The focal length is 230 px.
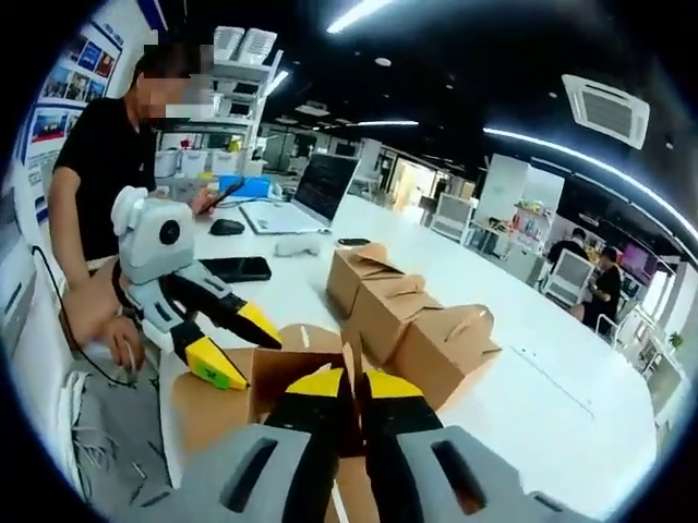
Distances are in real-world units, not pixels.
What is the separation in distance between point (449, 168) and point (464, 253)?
532.3cm

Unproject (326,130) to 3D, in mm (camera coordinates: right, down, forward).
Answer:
(-713, -3571, 5385)

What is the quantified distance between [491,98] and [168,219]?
381.0cm

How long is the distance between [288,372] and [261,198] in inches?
39.37

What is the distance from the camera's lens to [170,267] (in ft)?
0.532

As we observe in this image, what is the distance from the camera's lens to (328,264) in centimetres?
54.5

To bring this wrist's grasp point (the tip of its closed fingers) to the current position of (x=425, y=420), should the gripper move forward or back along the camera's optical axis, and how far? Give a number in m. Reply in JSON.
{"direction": "back", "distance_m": 0.064}

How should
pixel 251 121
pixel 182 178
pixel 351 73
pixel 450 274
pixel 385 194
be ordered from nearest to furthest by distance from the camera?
pixel 450 274
pixel 182 178
pixel 251 121
pixel 351 73
pixel 385 194

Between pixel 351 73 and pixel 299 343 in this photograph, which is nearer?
pixel 299 343

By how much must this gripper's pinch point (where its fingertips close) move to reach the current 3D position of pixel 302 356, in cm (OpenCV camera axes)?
(-5.4, 2.4, 5.3)

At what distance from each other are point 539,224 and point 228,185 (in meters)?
4.062

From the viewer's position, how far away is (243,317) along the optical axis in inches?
6.92

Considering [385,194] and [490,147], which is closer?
[490,147]

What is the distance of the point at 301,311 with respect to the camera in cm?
36.2

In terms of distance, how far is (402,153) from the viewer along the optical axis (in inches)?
211.89

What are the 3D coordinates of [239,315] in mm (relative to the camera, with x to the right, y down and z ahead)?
(-97, 45, 176)

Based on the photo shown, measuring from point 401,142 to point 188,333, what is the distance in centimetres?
625.1

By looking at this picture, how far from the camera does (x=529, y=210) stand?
2.909m

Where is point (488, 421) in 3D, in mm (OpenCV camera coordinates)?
(179, 210, 212)

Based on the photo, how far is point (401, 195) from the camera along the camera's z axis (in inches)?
224.22

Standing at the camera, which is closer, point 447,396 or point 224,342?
point 447,396

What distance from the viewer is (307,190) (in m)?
0.884

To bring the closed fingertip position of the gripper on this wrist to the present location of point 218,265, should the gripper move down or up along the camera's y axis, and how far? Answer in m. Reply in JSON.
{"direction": "up", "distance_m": 0.052}

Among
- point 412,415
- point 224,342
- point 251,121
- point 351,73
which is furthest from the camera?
point 351,73

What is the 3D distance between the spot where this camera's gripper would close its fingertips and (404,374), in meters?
0.175

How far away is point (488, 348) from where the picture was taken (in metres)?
0.226

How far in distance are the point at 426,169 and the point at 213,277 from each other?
6.116 meters
